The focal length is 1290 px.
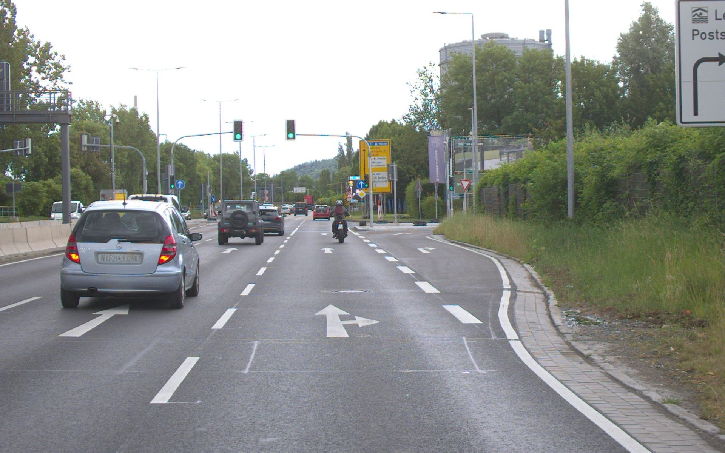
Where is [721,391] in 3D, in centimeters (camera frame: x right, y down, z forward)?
(287, 133, 1025)

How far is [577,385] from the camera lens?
36.3 feet

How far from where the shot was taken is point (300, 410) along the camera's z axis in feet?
31.7

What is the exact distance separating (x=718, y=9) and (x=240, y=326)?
7673 mm

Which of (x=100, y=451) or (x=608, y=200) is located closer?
(x=100, y=451)

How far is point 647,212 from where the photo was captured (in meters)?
29.1

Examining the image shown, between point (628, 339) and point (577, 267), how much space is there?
526 inches

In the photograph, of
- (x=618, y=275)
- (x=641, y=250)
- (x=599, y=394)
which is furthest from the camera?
(x=641, y=250)

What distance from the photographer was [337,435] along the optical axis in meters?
8.58

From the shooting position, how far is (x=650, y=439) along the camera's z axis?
8.43 m

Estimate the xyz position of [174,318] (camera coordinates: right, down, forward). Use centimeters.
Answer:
(-250, 129, 1744)

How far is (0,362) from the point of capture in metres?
12.4

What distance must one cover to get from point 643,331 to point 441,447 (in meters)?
8.01

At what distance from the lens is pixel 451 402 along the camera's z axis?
1005 centimetres

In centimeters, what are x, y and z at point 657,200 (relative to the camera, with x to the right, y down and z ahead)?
(728, -52, 3162)

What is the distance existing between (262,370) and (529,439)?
13.6 ft

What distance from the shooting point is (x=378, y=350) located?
44.8 ft

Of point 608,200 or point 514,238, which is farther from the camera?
point 514,238

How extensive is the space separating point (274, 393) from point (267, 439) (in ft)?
6.93

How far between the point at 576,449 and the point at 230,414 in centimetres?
260

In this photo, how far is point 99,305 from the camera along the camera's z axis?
756 inches

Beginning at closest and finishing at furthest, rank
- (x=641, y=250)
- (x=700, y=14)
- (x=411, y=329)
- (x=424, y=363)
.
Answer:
(x=424, y=363) < (x=411, y=329) < (x=700, y=14) < (x=641, y=250)

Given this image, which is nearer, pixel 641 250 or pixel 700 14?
pixel 700 14
